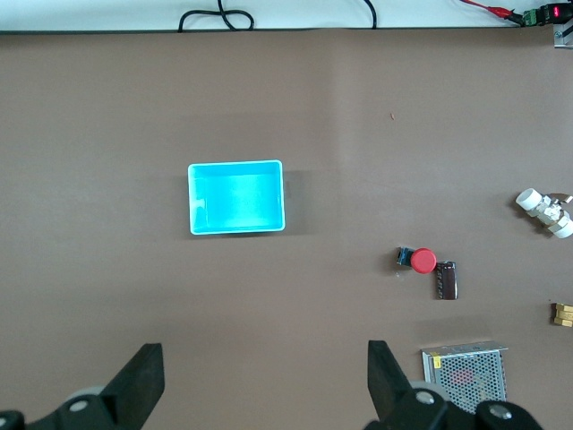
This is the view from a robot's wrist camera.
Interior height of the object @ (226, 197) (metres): 0.067
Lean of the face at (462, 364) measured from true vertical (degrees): 83
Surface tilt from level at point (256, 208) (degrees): 1
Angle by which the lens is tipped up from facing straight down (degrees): 2
